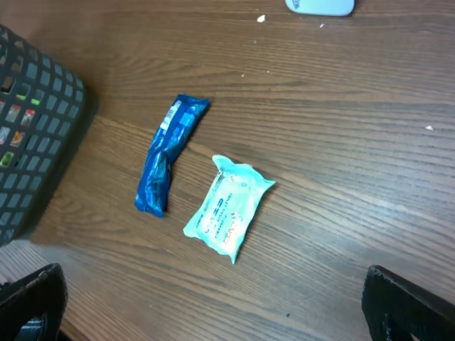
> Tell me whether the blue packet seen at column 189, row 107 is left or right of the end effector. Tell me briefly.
My answer: left.
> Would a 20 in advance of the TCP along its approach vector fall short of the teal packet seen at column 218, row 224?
no
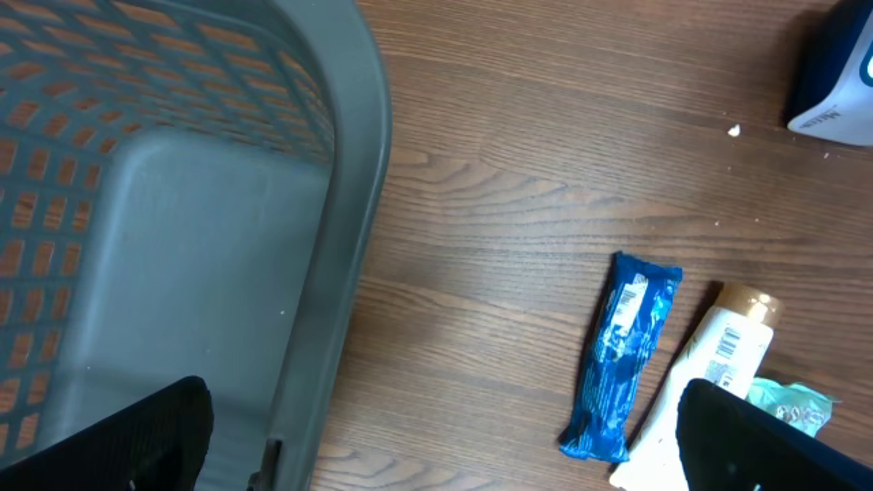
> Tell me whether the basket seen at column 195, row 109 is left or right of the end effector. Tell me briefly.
My answer: left.
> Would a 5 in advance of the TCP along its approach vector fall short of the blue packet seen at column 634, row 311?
yes
